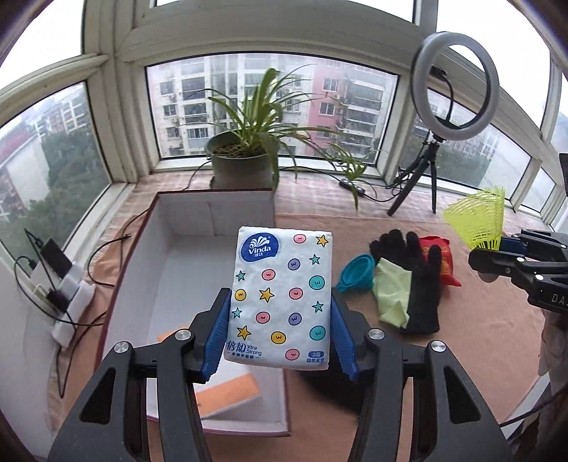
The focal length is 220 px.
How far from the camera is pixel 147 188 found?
49.4 cm

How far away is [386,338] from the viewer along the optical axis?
71mm

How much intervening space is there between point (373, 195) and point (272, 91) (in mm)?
351

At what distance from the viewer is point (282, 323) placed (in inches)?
3.96

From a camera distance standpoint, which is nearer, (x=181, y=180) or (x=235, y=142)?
(x=235, y=142)

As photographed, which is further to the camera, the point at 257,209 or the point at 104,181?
the point at 104,181

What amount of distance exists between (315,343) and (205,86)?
0.564m

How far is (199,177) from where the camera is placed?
20.84 inches

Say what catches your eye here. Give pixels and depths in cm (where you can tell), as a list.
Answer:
- open brown box (149,235): 28.1 cm
- black glove (415,277): 31.2 cm
- red pouch (446,263): 31.9 cm
- tripod (454,82)
- blue collapsible cup (357,272)
- potted plant (245,160): 37.1 cm

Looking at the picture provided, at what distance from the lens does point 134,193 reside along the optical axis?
1.569ft

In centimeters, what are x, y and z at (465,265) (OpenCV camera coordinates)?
(43.8, 6.8, 37.4)

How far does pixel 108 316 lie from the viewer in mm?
169

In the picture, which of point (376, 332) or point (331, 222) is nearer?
point (376, 332)

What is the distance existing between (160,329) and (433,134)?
24.93 inches

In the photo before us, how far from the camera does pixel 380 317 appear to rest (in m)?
0.290

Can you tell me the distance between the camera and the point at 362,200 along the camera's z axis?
0.504 meters

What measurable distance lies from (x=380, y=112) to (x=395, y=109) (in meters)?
0.044

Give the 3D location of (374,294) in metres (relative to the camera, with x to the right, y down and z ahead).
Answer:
(0.153, 0.094, 0.321)
